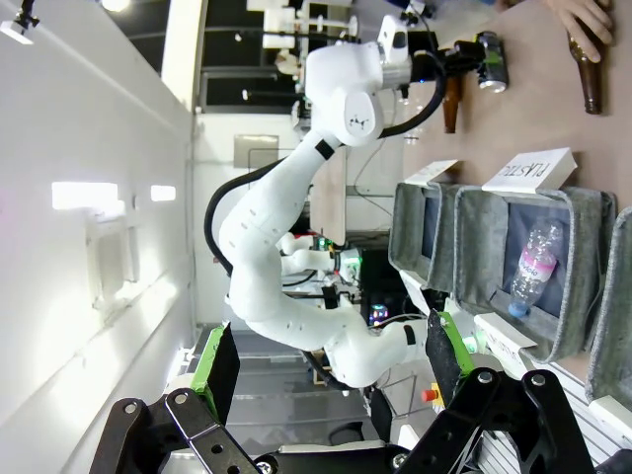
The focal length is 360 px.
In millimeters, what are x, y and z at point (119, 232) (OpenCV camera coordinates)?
(-1760, -97, 2892)

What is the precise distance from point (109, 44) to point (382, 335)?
304.8cm

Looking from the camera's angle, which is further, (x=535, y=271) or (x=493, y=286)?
(x=493, y=286)

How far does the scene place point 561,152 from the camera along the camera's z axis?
0.398m

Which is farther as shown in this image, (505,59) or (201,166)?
(201,166)

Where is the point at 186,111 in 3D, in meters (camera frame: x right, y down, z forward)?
(-2.087, -2.119, 5.239)

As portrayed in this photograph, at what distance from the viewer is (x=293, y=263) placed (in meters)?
2.005

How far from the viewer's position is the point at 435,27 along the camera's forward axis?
2235mm

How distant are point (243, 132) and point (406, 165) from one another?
5.394 m

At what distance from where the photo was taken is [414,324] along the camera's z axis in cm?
94.8

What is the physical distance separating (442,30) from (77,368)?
11.361 feet

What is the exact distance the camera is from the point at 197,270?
5960 millimetres

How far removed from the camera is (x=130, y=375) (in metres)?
2.903

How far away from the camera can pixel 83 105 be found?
2.114m

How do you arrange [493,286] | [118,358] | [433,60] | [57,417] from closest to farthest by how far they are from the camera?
[433,60]
[493,286]
[57,417]
[118,358]

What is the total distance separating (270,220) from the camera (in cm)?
58.5

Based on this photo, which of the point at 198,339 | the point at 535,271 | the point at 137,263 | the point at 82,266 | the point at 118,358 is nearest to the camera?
the point at 535,271

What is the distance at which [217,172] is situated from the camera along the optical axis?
5918 mm

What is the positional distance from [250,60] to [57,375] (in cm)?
566.6

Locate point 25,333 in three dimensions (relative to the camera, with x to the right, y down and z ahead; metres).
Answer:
(-1.588, 0.490, 1.449)

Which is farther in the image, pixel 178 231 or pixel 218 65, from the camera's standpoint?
pixel 218 65

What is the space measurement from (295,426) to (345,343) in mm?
3319

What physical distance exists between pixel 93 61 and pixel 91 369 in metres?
2.315
